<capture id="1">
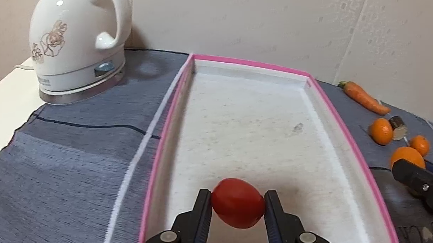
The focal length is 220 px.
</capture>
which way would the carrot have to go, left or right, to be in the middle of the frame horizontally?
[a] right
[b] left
b
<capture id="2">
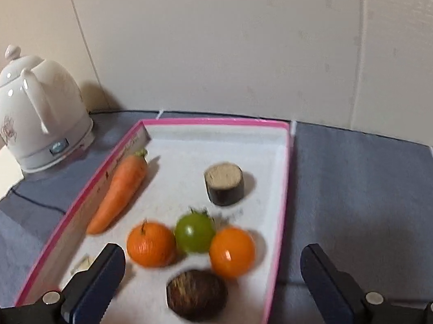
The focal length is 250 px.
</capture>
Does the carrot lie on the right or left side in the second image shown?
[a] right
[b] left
b
